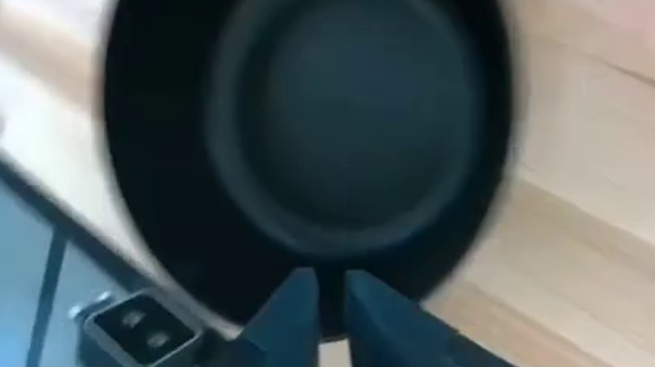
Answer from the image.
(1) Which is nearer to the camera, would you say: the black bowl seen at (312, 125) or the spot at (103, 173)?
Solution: black bowl seen at (312, 125)
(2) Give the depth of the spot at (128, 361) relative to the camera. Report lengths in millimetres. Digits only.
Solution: 237
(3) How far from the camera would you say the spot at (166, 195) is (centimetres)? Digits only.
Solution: 22.1
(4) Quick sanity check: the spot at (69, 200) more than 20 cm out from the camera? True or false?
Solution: true
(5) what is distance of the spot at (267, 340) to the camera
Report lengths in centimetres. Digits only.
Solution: 7.1
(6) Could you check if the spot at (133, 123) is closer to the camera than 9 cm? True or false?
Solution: false
